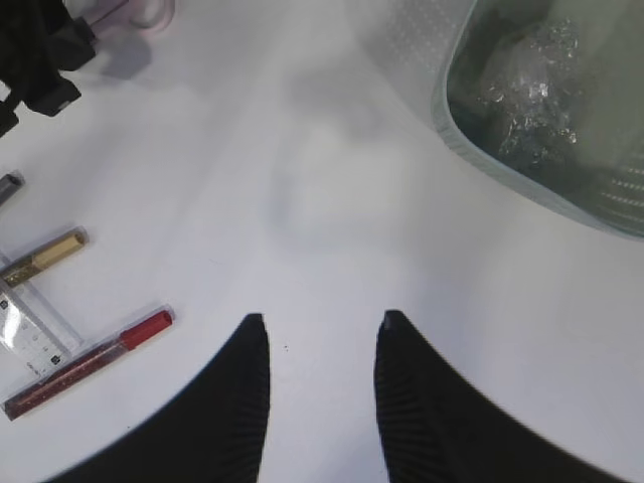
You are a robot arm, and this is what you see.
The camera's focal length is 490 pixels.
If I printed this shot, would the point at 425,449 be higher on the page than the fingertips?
No.

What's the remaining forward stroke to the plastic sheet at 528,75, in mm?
Still 196 mm.

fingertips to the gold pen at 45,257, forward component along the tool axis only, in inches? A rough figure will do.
Approx. 8 in.

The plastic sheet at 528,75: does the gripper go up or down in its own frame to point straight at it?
It's up in the gripper's frame.

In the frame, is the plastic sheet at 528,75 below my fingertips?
No.

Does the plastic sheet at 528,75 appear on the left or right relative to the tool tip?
That's right.

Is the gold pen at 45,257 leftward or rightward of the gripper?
Left.

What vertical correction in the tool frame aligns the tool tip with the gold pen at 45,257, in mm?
It's 85 mm down in the gripper's frame.

